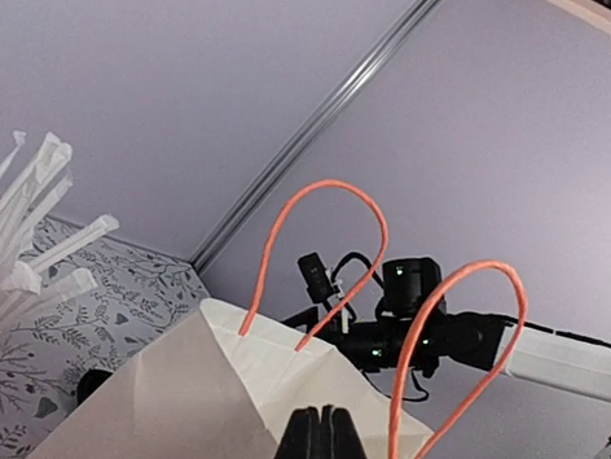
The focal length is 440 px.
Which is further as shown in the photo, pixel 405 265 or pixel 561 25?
pixel 561 25

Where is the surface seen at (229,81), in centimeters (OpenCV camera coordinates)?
(-13.2, -25.4, 72.3)

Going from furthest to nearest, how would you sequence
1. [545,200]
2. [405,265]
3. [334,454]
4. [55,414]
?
[545,200] > [405,265] > [55,414] > [334,454]

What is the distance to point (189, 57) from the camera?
0.646 metres

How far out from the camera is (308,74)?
0.826m

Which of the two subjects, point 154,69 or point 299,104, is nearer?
point 154,69

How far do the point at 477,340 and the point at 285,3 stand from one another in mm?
603

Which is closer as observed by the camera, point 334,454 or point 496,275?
point 334,454

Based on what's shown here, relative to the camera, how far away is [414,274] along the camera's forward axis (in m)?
0.488

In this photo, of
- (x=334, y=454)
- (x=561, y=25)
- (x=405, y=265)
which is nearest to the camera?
(x=334, y=454)

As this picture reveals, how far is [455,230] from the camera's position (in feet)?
2.388

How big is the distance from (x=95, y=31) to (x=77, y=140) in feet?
0.569

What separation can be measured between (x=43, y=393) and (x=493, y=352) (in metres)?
0.467

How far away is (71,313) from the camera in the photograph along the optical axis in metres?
0.511

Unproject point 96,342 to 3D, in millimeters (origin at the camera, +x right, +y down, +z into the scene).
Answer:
(-264, 146, 506)

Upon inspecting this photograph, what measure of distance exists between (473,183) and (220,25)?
19.81 inches

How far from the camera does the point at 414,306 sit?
1.594ft

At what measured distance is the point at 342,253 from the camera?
0.821 metres

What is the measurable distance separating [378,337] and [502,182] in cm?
39.8

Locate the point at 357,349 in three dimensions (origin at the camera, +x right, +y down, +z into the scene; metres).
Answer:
(0.057, 0.133, 0.476)

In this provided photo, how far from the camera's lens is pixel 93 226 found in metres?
0.310

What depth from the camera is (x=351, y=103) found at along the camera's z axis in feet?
2.967

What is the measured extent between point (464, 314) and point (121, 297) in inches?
19.04
